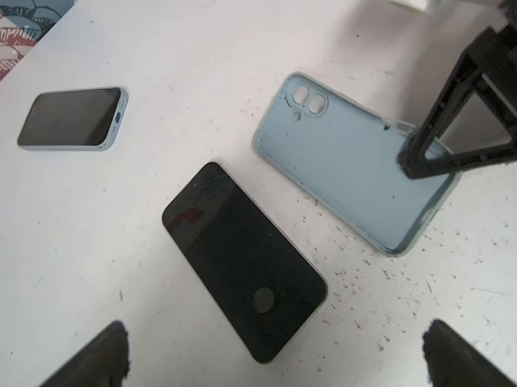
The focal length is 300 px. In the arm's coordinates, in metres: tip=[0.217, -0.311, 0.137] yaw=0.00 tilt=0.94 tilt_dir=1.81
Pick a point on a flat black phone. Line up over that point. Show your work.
Flat black phone: pixel (241, 264)
Going straight down, the gripper lands at: (328, 323)
Offset right in the picture ≈ -0.065 m
Offset up in the picture ≈ 0.039 m
Picture right, in the arm's axes = (cos(yaw), sin(yaw)) = (cos(0.00), sin(0.00)) = (1.000, 0.000)
Picture up, in the arm's axes = (-sin(yaw), cos(yaw)) = (0.000, 1.000)
Move = offset right × picture right + offset up × picture up = -0.065 × (1.000, 0.000) + 0.039 × (0.000, 1.000) = (-0.065, 0.039) m
Target = tip + move = (0.217, -0.311) + (-0.065, 0.039) = (0.152, -0.272) m
Length of the move = √((-0.065)² + 0.039²) = 0.076 m
Lined up already (within 0.02 m)? 0.076 ≥ 0.02, so no
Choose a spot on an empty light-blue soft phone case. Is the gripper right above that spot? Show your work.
Empty light-blue soft phone case: pixel (343, 166)
Going straight down, the gripper lands at: (328, 323)
Offset right in the picture ≈ 0.021 m
Offset up in the picture ≈ 0.102 m
Picture right, in the arm's axes = (cos(yaw), sin(yaw)) = (cos(0.00), sin(0.00)) = (1.000, 0.000)
Picture up, in the arm's axes = (-sin(yaw), cos(yaw)) = (0.000, 1.000)
Move = offset right × picture right + offset up × picture up = 0.021 × (1.000, 0.000) + 0.102 × (0.000, 1.000) = (0.021, 0.102) m
Target = tip + move = (0.217, -0.311) + (0.021, 0.102) = (0.238, -0.209) m
Length of the move = √(0.021² + 0.102²) = 0.104 m
Lined up (within 0.02 m)? 0.104 ≥ 0.02, so no
